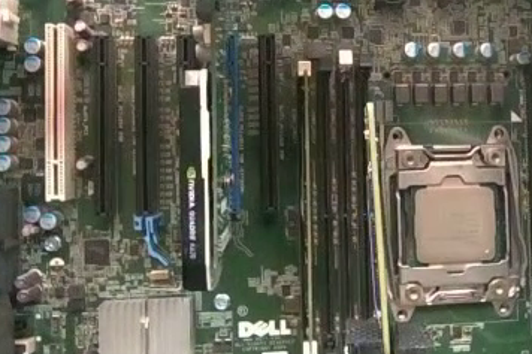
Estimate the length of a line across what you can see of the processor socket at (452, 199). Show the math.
Physical span ≈ 8.3 cm
Edge pixels: (448, 145), (461, 301)
Span in the image = √((461 - 448)² + (301 - 145)²) = 157 px
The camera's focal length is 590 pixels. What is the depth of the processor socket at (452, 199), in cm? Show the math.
Depth = focal length · physical span / span in the image = 590 · 8.3 / 157 = 31.2 cm
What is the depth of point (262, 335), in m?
0.30
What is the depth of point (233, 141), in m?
0.30
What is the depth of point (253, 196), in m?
0.31
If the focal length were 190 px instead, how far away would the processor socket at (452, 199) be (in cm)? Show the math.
Depth = focal length · physical span / span in the image = 190 · 8.3 / 157 = 10.0 cm
